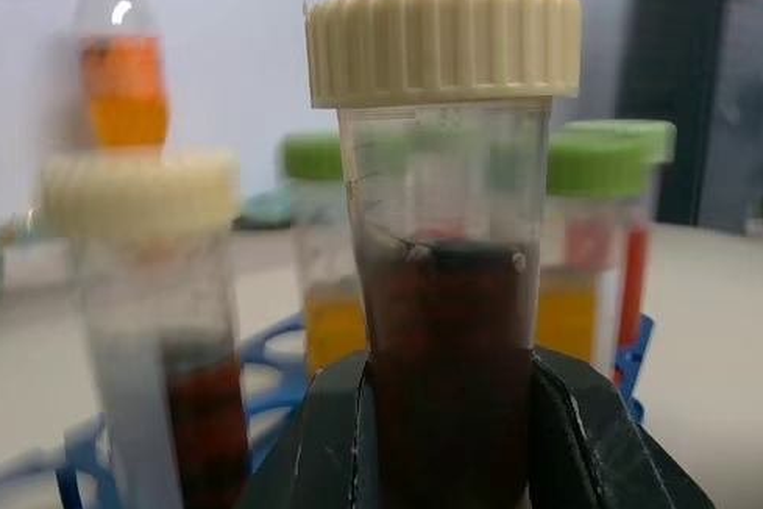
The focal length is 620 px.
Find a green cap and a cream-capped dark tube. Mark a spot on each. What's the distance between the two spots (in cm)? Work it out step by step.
Green cap: at (312, 155), depth ≈ 16.1 cm
Cream-capped dark tube: at (440, 74), depth ≈ 6.7 cm
Difference in the image plane ≈ 2.9 cm
Depth difference = 16.1 − 6.7 = 9.4 cm
Straight-line distance = √(difference in the image plane² + depth difference²) = √(2.9² + 9.4²) = 9.8 cm
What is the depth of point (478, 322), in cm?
7.6
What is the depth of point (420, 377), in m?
0.079
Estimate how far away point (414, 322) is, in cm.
7.7
